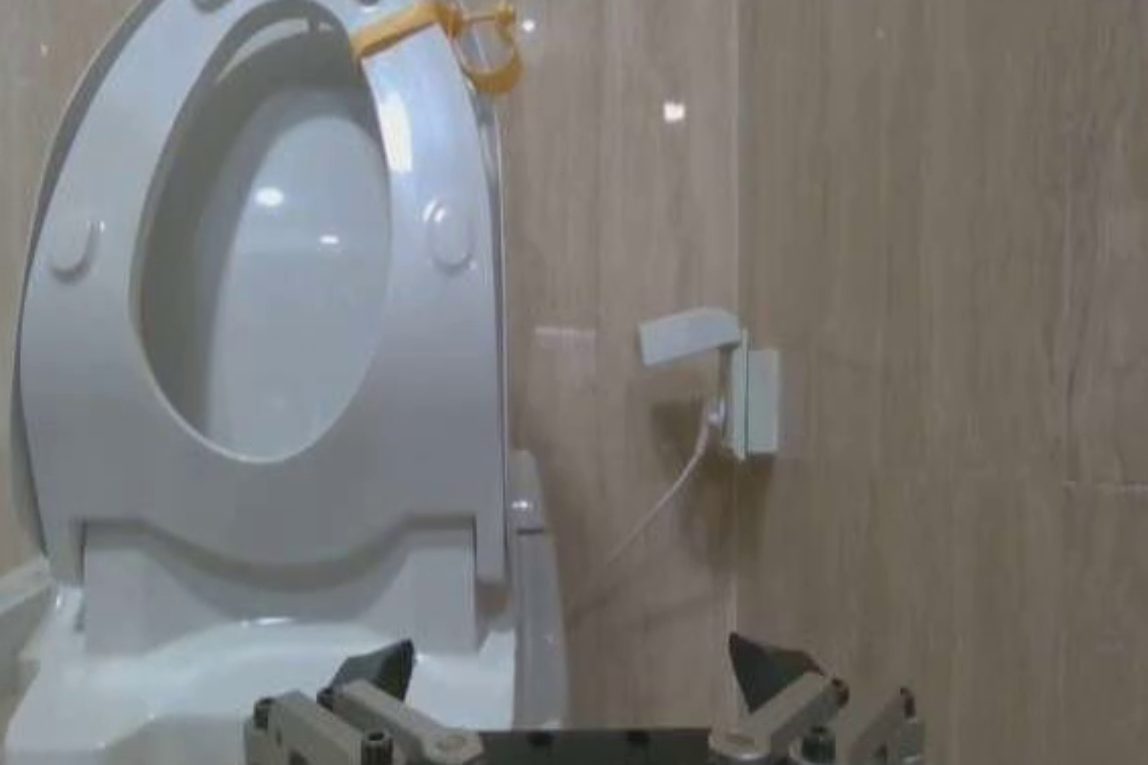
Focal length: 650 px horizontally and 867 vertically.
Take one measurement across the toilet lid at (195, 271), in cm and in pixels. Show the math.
Physical size ≈ 35.7 cm
Edges: (28, 272), (497, 270)
Size in pixels = sqrt((497 - 28)^2 + (272 - 270)^2) = 469 px
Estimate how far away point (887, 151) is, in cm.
49.4
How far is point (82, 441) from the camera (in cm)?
49.3
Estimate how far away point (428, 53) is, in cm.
53.3
